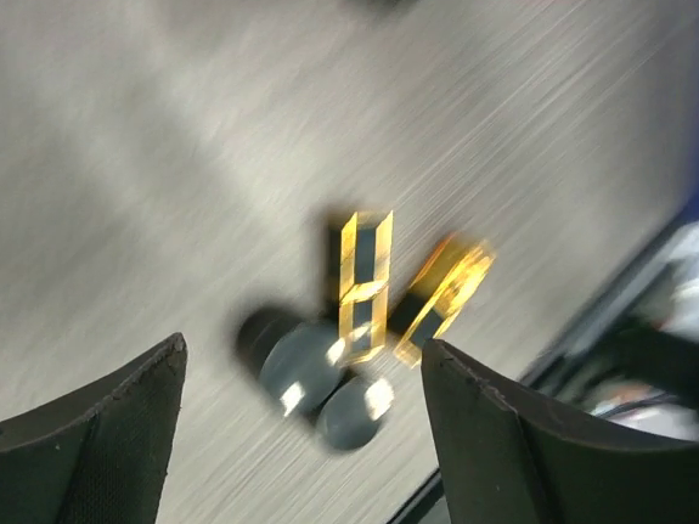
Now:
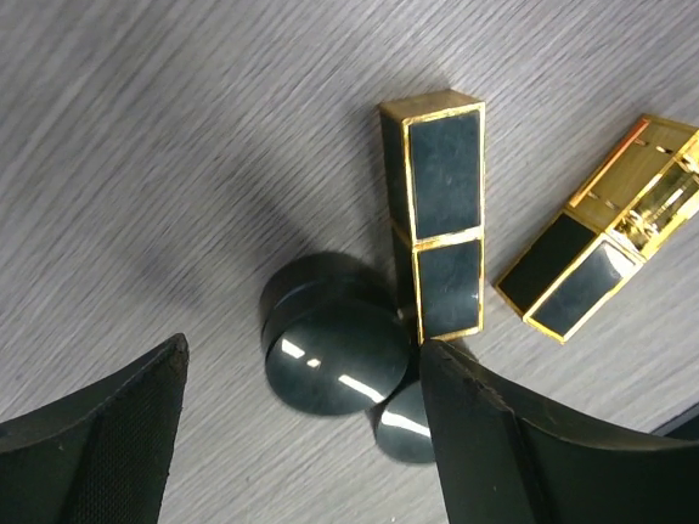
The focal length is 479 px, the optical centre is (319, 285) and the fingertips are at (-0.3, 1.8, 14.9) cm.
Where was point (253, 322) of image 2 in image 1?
[233, 348]
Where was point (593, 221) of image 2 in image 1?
[426, 292]
